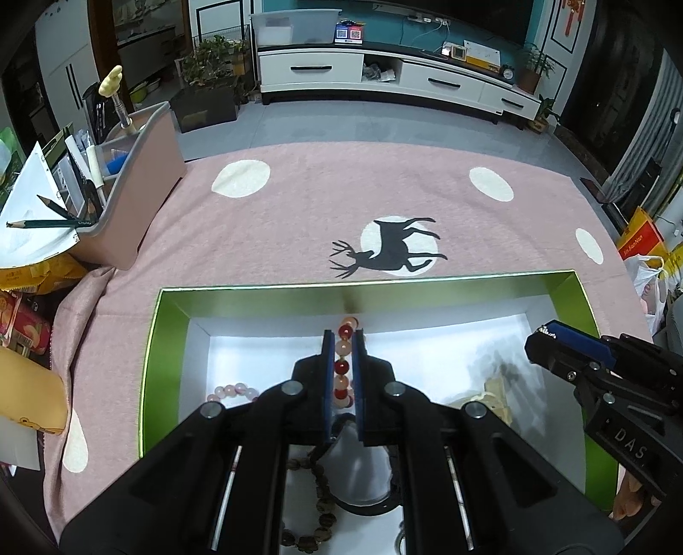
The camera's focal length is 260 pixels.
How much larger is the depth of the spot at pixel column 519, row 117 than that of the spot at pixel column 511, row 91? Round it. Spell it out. twenty-five centimetres
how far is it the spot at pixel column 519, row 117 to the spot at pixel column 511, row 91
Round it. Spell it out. thirty-four centimetres
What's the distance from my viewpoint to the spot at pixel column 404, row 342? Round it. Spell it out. eighteen centimetres
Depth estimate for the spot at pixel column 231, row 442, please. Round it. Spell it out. seven centimetres
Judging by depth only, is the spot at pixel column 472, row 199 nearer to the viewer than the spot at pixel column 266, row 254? no
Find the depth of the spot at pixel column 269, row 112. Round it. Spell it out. one hundred thirty centimetres
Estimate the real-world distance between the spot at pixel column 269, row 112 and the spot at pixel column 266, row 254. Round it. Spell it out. one hundred forty-five centimetres
